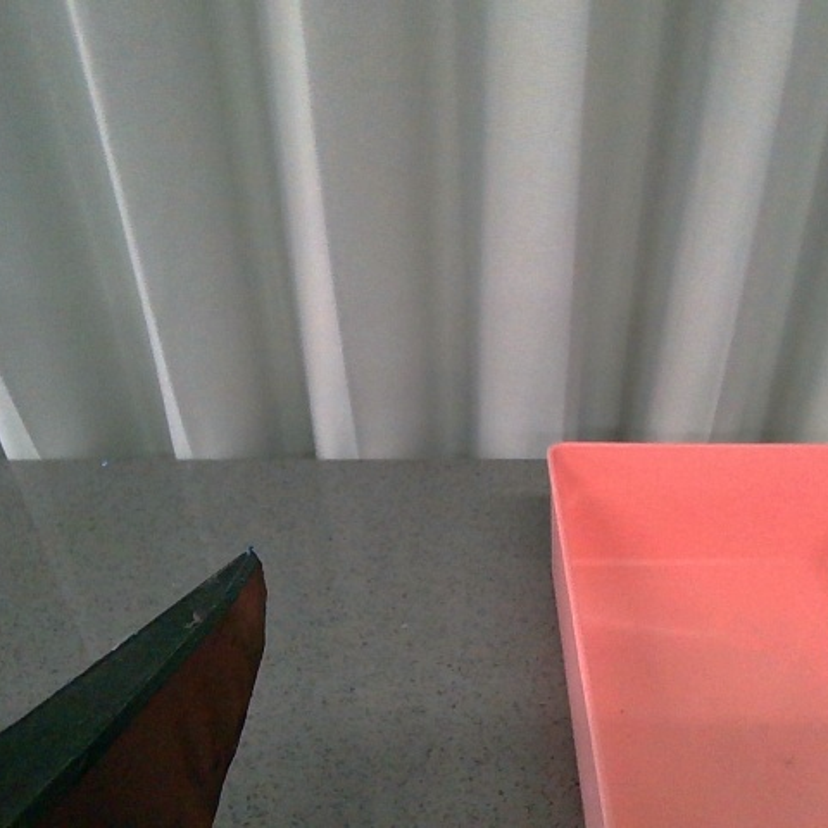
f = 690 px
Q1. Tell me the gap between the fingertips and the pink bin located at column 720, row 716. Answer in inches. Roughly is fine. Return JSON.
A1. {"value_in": 15}

